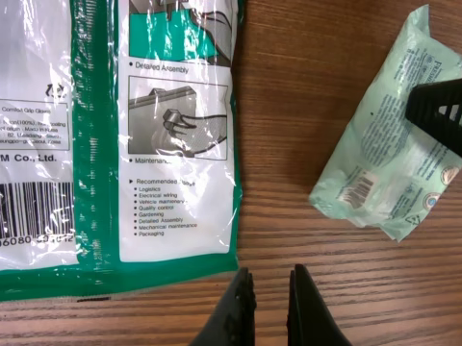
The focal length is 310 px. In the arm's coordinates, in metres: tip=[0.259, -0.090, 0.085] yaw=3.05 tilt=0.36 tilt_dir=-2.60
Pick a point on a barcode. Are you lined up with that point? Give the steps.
Barcode: pixel (27, 208)
Spot straight below the gripper: (227, 198)
Error right in the image ≈ -0.095 m
Error up in the image ≈ 0.004 m
Image right, in the arm's axes = (cos(yaw), sin(yaw)) = (cos(3.05), sin(3.05)) = (-0.996, 0.091)
Image up, in the arm's axes = (-sin(yaw), cos(yaw)) = (-0.091, -0.996)
Move = error right × image right + error up × image up = -0.095 × (-0.996, 0.091) + 0.004 × (-0.091, -0.996) = (0.094, -0.013) m
Target = tip + move = (0.259, -0.090) + (0.094, -0.013) = (0.353, -0.103) m
Length of the move = √(0.094² + (-0.013)²) = 0.095 m
Lined up (within 0.02 m)? 0.095 ≥ 0.02, so no
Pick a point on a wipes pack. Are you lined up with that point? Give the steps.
Wipes pack: pixel (391, 169)
Spot straight below the gripper: (227, 198)
Error right in the image ≈ 0.097 m
Error up in the image ≈ 0.013 m
Image right, in the arm's axes = (cos(yaw), sin(yaw)) = (cos(3.05), sin(3.05)) = (-0.996, 0.091)
Image up, in the arm's axes = (-sin(yaw), cos(yaw)) = (-0.091, -0.996)
Move = error right × image right + error up × image up = 0.097 × (-0.996, 0.091) + 0.013 × (-0.091, -0.996) = (-0.098, -0.004) m
Target = tip + move = (0.259, -0.090) + (-0.098, -0.004) = (0.161, -0.094) m
Length of the move = √((-0.098)² + (-0.004)²) = 0.098 m
Lined up (within 0.02 m)? 0.098 ≥ 0.02, so no
